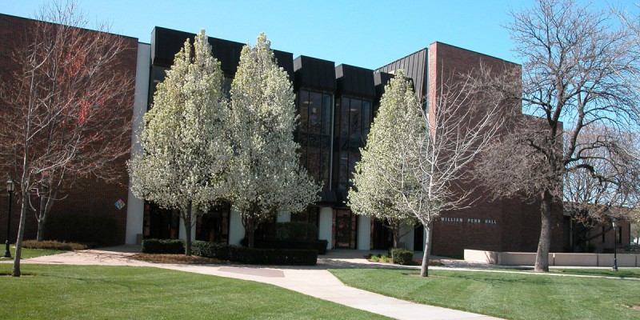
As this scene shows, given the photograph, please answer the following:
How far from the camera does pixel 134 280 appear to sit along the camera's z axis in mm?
14047

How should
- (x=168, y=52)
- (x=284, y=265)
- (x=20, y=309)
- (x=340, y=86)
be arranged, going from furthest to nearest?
(x=340, y=86), (x=168, y=52), (x=284, y=265), (x=20, y=309)

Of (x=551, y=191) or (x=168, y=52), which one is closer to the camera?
(x=551, y=191)

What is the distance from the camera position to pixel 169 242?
80.8 ft

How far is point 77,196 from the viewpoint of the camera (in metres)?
28.4

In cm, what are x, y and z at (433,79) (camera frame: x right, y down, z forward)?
(765, -544, 3600)

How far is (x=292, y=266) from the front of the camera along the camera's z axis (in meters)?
22.5

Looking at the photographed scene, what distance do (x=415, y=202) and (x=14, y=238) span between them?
2026 cm

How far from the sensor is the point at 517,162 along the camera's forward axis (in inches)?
940

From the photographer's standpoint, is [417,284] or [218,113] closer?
[417,284]

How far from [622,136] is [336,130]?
17.1 meters

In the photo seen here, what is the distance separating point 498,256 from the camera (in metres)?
30.1

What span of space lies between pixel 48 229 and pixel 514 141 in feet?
75.9

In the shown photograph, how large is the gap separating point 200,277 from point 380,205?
14.1 meters

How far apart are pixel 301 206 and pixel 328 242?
10.9 metres

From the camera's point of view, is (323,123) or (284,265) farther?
(323,123)

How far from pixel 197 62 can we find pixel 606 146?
59.8ft

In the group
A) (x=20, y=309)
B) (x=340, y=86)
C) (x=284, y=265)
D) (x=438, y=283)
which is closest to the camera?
(x=20, y=309)

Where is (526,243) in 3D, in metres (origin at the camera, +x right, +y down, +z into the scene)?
(15.26, 6.17, 39.28)

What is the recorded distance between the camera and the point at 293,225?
99.5 feet

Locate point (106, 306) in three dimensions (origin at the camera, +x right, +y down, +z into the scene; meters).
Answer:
(-4.04, 2.75, 10.04)

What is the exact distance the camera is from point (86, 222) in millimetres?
27406

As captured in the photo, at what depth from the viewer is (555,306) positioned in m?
13.2
